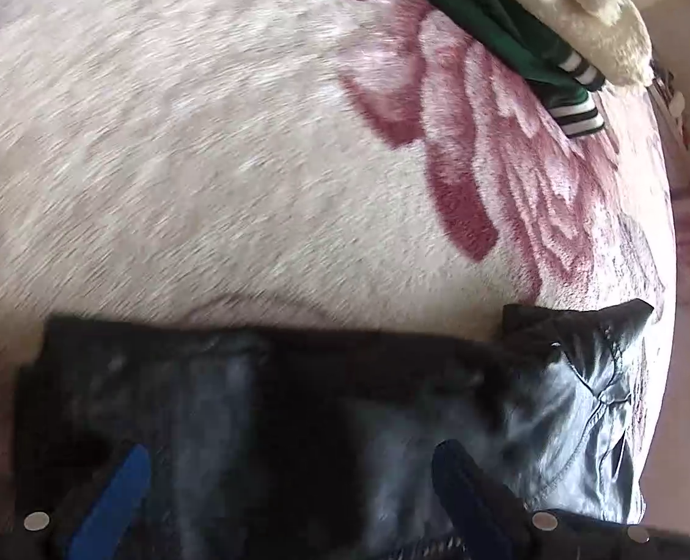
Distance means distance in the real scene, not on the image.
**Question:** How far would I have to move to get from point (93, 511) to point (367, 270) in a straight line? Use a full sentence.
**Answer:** A straight line from point (93, 511) to point (367, 270) would be 17.7cm long.

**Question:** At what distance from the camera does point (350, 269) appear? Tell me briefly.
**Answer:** The depth at point (350, 269) is 20.8cm.

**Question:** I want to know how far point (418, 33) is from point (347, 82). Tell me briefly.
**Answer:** Point (347, 82) lies at a distance from point (418, 33) of about 11.4cm.

